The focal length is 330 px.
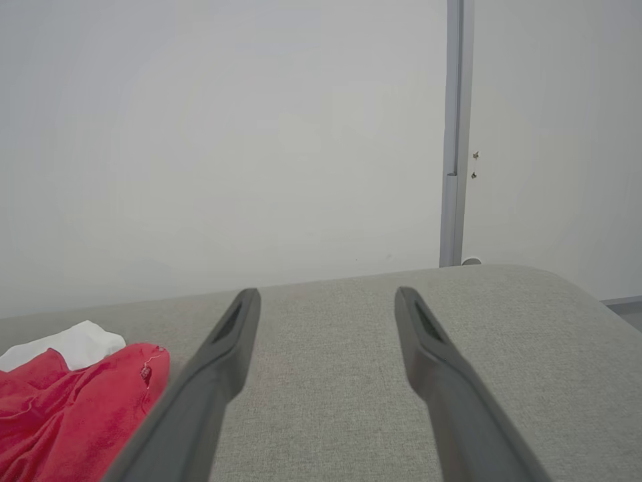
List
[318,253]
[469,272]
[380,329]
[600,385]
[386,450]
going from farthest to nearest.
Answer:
[318,253]
[469,272]
[380,329]
[600,385]
[386,450]

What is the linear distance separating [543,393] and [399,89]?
46.8cm

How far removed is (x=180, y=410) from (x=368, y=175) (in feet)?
1.840

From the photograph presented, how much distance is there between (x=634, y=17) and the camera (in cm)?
56.1

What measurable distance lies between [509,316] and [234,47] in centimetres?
53.9

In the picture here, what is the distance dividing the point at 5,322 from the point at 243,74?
546 mm

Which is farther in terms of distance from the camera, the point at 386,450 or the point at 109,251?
the point at 109,251

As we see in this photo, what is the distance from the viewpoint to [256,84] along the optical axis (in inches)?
20.94

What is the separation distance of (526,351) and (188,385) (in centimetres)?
34.4

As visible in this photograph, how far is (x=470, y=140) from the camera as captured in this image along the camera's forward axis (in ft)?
2.076

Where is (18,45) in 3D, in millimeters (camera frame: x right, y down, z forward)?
(-471, -304, 491)

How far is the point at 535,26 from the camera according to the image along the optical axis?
0.562m

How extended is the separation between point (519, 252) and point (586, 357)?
0.466 meters

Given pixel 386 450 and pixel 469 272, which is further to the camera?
pixel 469 272

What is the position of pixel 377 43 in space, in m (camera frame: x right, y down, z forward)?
(0.089, -0.311, 0.519)

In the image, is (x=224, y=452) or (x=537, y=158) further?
(x=537, y=158)

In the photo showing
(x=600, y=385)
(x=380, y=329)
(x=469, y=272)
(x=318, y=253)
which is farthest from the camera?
(x=318, y=253)

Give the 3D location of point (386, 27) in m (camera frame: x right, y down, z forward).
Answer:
(0.102, -0.334, 0.512)

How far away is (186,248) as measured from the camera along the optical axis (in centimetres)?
62.9

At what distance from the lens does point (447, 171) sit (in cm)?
65.8

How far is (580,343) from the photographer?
32.6 cm

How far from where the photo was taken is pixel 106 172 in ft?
1.867

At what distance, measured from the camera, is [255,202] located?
604 mm
